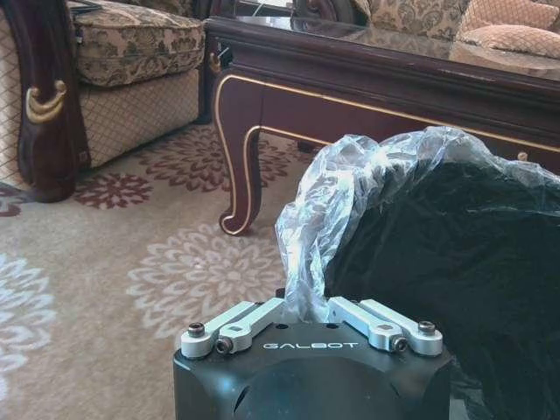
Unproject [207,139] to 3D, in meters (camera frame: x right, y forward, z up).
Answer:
(-0.314, 1.473, 0.321)

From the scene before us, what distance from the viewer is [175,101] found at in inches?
52.41

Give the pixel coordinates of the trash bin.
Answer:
[455, 263]

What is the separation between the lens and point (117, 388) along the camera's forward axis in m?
0.554

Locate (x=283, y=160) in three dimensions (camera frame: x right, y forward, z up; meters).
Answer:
(0.007, 1.399, 0.219)

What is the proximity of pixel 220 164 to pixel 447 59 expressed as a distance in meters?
0.876

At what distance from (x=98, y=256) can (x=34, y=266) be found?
4.92 inches

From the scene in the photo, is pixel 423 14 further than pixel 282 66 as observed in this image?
Yes

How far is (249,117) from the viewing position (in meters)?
0.758

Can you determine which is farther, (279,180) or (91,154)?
(279,180)

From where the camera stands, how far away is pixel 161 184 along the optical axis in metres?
1.113

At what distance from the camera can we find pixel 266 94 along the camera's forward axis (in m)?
0.716

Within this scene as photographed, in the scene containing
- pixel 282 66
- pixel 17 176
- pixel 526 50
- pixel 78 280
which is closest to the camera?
pixel 282 66

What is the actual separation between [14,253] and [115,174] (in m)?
0.418

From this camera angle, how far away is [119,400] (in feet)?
1.764

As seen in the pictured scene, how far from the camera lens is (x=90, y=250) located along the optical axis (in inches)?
31.92

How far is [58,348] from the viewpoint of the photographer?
59.5cm

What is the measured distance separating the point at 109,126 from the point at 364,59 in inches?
31.89
